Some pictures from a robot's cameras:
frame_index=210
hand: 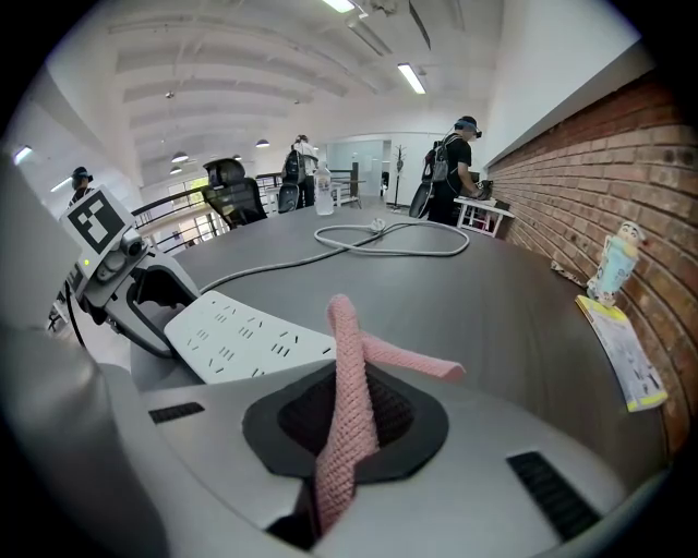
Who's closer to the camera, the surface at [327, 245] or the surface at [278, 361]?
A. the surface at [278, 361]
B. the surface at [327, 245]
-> A.
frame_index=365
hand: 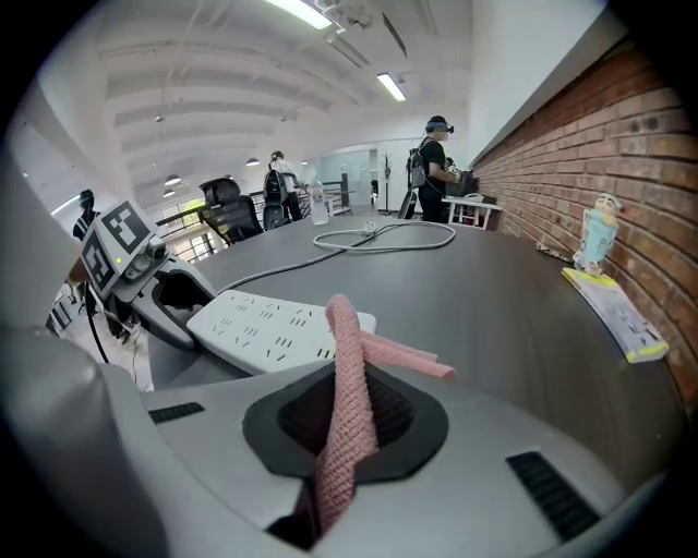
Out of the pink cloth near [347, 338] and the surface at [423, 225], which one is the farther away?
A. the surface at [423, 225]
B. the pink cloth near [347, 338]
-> A.
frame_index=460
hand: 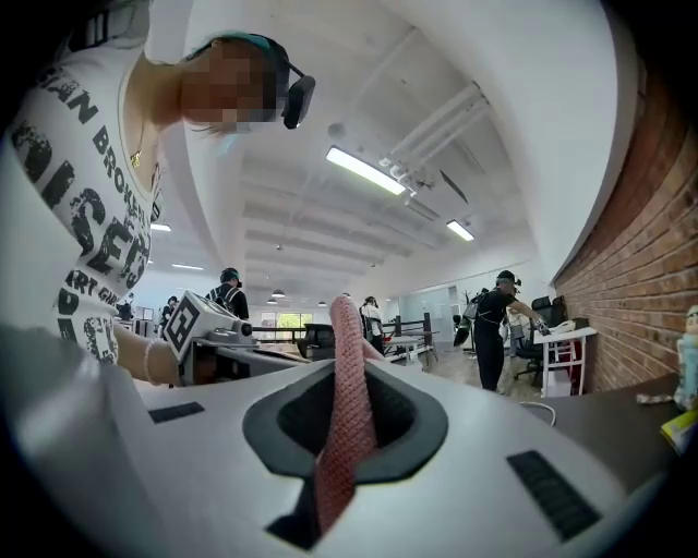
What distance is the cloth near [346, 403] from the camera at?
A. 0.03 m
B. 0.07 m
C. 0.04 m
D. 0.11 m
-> B.
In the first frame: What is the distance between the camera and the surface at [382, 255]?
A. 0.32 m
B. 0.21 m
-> A.
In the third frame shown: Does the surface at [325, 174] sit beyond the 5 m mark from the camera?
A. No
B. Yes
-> A.
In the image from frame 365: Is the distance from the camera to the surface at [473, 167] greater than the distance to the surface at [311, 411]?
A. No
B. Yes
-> B.
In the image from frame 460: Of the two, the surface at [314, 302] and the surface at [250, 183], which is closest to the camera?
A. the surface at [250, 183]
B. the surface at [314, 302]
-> A.
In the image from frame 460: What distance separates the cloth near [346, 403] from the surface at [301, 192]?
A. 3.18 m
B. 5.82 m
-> A.
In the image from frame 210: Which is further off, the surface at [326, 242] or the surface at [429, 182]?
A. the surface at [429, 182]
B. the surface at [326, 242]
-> A.
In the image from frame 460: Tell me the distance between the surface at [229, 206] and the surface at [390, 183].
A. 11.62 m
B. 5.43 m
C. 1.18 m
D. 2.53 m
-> D.
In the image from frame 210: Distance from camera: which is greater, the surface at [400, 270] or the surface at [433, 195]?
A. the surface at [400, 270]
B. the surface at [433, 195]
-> B.
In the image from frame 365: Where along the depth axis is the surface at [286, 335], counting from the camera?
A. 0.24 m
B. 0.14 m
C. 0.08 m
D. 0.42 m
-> B.
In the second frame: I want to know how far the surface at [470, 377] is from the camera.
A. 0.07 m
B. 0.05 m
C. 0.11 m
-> C.
